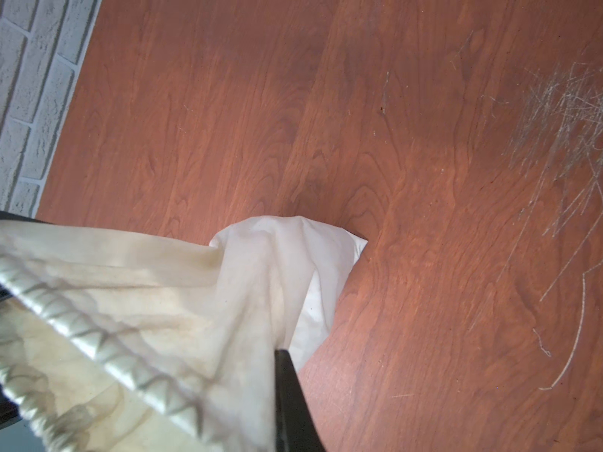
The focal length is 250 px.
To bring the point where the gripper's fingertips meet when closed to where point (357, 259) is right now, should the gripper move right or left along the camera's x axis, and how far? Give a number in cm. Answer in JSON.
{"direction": "right", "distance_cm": 7.8}

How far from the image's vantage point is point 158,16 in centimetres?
44.9

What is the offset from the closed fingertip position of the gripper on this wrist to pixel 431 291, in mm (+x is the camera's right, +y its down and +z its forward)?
(159, 22, 220)

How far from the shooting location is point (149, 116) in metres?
0.433

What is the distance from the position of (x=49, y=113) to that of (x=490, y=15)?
2.669 ft

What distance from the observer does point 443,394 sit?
30.5 cm

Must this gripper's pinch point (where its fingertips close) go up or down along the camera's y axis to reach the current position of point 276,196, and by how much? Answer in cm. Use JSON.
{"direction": "up", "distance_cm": 8.9}

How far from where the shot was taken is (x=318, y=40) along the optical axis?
1.224 feet

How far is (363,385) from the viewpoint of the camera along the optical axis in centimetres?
32.2

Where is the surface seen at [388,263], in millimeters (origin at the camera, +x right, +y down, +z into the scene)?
(105, 43, 327)

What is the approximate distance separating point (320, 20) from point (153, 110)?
0.314 meters

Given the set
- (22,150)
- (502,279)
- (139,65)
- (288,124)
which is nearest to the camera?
(502,279)

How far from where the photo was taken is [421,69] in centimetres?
33.8

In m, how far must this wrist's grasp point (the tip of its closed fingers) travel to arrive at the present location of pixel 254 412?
0.025

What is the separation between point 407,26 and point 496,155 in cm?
19.1

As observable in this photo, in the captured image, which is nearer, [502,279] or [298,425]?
[298,425]

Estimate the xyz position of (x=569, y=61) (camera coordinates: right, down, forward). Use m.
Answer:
(0.287, -0.166, 0.306)

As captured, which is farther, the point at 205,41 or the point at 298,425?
the point at 205,41

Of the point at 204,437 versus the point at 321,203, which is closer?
the point at 204,437

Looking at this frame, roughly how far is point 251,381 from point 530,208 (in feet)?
1.146

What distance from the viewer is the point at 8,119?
1.473 feet

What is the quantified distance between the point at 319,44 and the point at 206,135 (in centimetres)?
21.3

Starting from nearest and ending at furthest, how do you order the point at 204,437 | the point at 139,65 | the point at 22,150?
1. the point at 204,437
2. the point at 139,65
3. the point at 22,150

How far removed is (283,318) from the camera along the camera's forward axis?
0.125 m

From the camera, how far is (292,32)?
383 millimetres

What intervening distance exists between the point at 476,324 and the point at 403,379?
0.099m

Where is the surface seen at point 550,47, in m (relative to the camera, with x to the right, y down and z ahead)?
(0.274, -0.185, 0.311)
